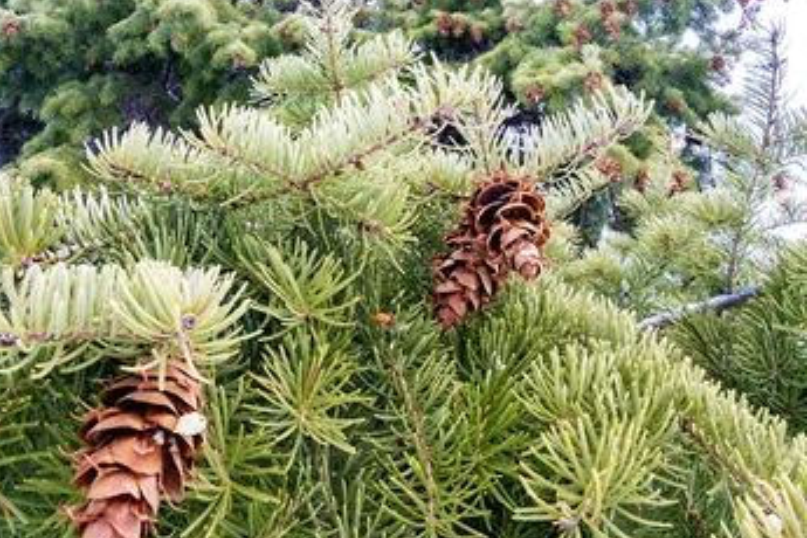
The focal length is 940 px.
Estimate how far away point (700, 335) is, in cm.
48.4
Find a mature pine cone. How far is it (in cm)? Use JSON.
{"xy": [134, 466], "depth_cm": 25.8}
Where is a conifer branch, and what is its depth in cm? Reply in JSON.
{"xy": [705, 307], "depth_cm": 48.8}
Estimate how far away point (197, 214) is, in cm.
37.1
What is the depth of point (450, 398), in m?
0.333
